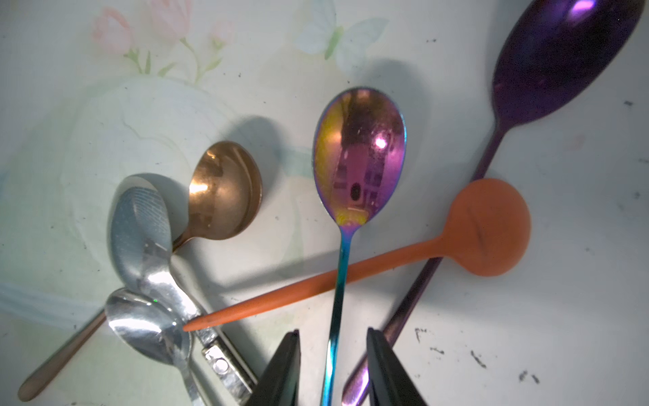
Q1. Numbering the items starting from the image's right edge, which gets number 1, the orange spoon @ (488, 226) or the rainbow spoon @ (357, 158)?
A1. the orange spoon

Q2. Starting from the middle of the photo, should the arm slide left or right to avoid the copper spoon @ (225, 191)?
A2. right

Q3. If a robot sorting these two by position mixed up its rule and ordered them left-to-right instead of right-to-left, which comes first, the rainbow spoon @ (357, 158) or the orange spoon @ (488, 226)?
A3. the rainbow spoon

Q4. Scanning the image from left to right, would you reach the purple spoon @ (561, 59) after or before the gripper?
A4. after

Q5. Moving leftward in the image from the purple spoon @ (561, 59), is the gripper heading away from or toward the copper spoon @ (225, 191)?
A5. toward

